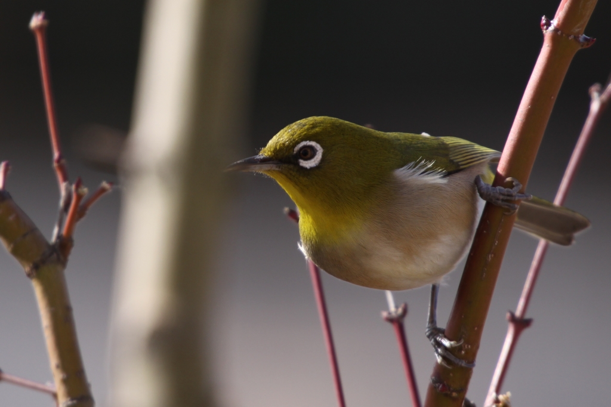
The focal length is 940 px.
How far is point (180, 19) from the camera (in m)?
0.155
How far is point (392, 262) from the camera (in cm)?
25.2
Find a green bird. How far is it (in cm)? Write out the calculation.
Location: (393, 202)
Endpoints: (230, 166), (571, 241)
Size in pixels = √((571 − 230)² + (241 − 166)²) = 349 px
True size ≈ 9.5 cm
Depth = focal length × true size ÷ size in pixels = 940 × 9.5 ÷ 349 = 25.6 cm
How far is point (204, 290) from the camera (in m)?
0.152
